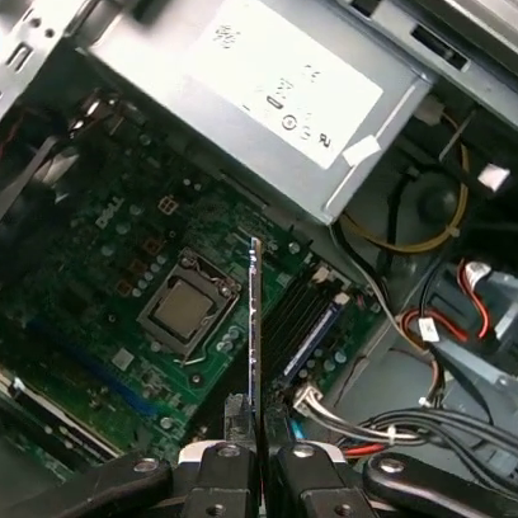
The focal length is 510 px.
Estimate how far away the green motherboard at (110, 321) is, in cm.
37.3
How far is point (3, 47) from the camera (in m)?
0.20
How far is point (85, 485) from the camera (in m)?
0.10
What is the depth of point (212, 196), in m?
0.36
